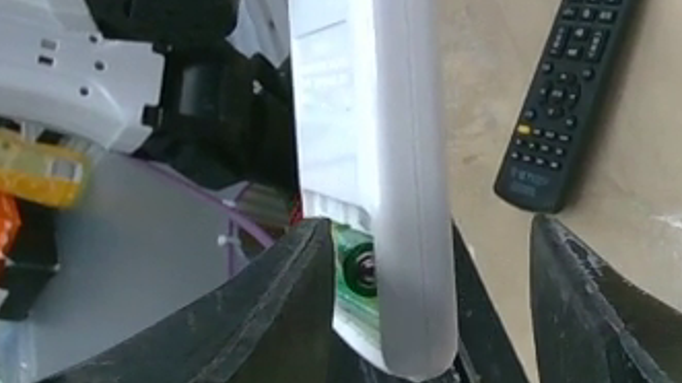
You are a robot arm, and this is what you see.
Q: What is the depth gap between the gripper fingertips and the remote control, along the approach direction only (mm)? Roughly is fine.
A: about 258 mm
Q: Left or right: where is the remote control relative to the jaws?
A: right
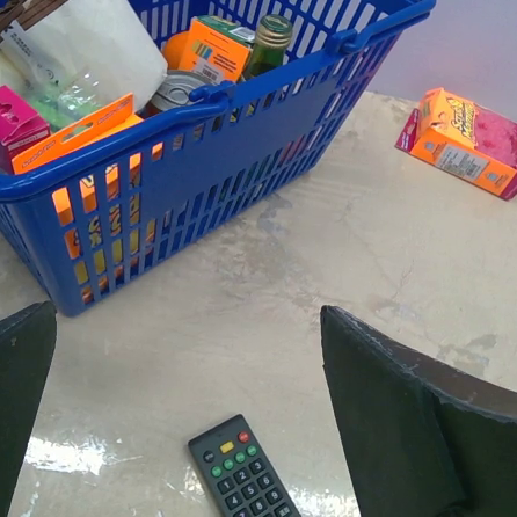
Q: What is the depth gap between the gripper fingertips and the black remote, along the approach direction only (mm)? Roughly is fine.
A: about 10 mm
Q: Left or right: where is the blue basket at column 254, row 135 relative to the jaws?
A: right
